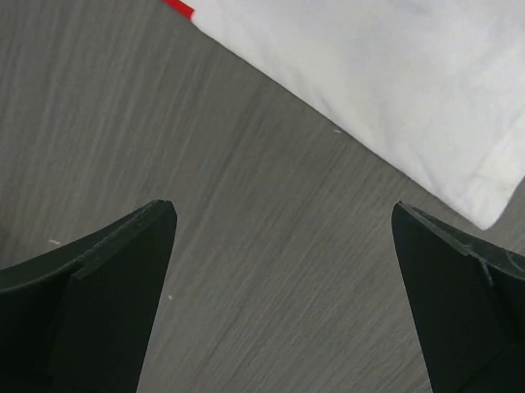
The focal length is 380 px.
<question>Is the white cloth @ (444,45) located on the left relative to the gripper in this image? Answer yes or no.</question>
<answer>no</answer>
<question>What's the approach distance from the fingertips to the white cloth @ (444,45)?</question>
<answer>10.0 cm</answer>
